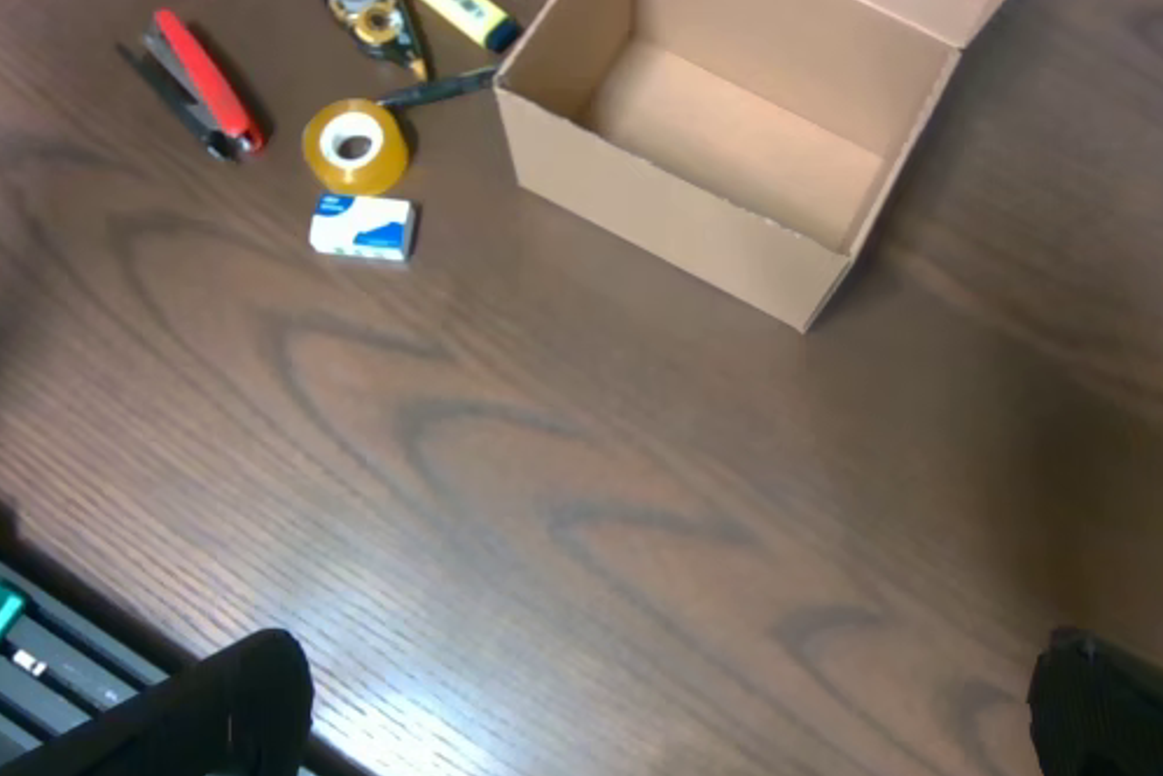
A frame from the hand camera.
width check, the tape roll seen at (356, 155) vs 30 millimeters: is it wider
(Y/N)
Y
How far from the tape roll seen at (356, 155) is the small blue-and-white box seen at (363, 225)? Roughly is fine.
51 millimeters
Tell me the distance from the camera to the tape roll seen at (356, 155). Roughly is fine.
446 millimeters
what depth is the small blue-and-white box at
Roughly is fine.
428 millimeters
